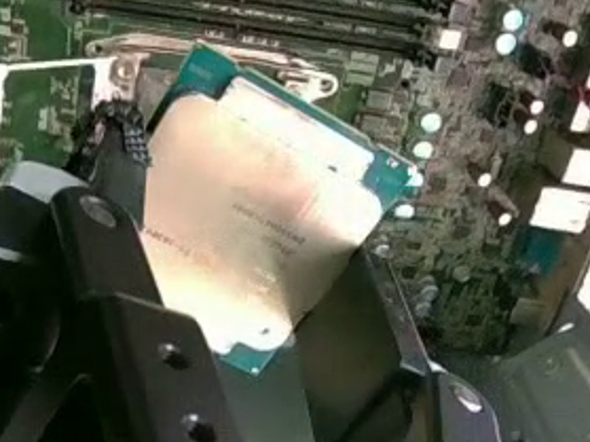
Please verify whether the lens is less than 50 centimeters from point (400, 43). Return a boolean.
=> True
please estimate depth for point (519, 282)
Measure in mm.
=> Approximately 398 millimeters.
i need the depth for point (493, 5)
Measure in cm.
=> Approximately 35.0 centimeters.
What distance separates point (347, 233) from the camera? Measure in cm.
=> Approximately 15.8 centimeters.
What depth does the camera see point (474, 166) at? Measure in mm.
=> Approximately 377 millimeters.
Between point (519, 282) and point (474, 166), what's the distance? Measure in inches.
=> Approximately 2.4 inches.
